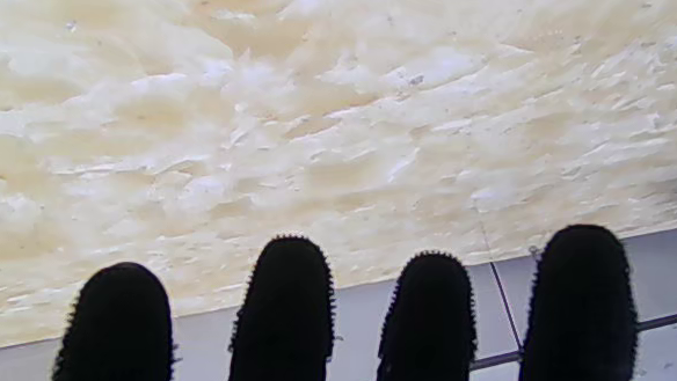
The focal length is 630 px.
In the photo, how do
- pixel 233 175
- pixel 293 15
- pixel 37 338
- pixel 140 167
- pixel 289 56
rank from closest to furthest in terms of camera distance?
pixel 293 15 → pixel 289 56 → pixel 140 167 → pixel 233 175 → pixel 37 338

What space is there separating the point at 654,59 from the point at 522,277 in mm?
359

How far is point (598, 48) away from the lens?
0.969 feet

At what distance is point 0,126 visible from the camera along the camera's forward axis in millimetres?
257

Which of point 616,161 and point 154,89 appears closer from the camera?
point 154,89

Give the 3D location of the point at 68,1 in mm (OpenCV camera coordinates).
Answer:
(-82, -57, 209)

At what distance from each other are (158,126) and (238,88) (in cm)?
4.2

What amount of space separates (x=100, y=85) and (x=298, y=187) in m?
0.141

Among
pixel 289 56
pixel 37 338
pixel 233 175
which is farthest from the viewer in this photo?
pixel 37 338

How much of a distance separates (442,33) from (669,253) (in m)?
0.532

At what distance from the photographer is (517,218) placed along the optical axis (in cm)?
51.6

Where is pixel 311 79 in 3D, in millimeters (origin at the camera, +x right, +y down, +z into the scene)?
(-11, -45, 272)

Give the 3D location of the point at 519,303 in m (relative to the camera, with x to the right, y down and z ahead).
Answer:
(0.184, 0.115, 0.623)

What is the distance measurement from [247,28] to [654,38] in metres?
0.192

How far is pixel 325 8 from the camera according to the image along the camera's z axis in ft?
0.771

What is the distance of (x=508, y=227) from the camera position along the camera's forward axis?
530 millimetres

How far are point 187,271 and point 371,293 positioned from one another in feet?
0.680

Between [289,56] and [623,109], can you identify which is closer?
[289,56]

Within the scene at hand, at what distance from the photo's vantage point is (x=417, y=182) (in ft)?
1.302

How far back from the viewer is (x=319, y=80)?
10.74 inches

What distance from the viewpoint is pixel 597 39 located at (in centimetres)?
28.9

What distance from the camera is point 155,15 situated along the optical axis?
22.1 cm

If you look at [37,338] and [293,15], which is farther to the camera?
[37,338]
